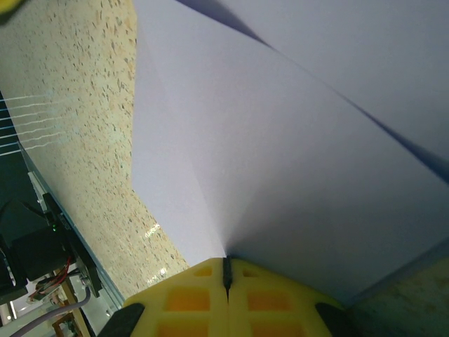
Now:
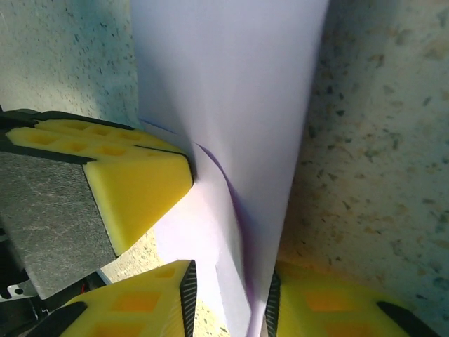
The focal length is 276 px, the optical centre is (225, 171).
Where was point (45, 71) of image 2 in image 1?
[39, 11]
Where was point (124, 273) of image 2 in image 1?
[122, 273]
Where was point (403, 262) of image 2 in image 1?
out of view
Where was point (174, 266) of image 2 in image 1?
on the gripper
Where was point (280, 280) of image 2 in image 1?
on the gripper
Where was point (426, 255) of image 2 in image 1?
out of view
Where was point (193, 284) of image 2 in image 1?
on the gripper
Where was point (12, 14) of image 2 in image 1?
out of view
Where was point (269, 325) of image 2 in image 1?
on the gripper
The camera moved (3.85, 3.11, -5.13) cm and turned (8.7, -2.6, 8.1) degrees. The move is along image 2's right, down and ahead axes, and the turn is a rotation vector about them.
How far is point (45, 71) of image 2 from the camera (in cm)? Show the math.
Match in image 1: (39, 11)
Lens distortion: small
Corrected for the turn = (39, 11) rotated by (-8.7, 2.6, -8.1) degrees = (52, 90)
Parallax in y = 90 − 71 = 19 px
Pixels from centre = 90 − 171 = -81 px
Depth = (focal length × move down − pixels from centre × move ahead) ÷ parallax = (276 × 3.11 − (-81) × (-5.13)) ÷ 19 = (858.36 − 415.53) ÷ 19 = 442.83 ÷ 19 = 23.3 cm
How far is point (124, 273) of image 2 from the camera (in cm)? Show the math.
Match in image 1: (122, 273)
Lens distortion: small
Corrected for the turn = (122, 273) rotated by (-8.7, 2.6, -8.1) degrees = (148, 336)
Parallax in y = 336 − 273 = 63 px
Pixels from centre = 336 − 171 = 165 px
Depth = (focal length × move down − pixels from centre × move ahead) ÷ parallax = (276 × 3.11 − 165 × (-5.13)) ÷ 63 = (858.36 − (-846.45)) ÷ 63 = 1704.81 ÷ 63 = 27.1 cm
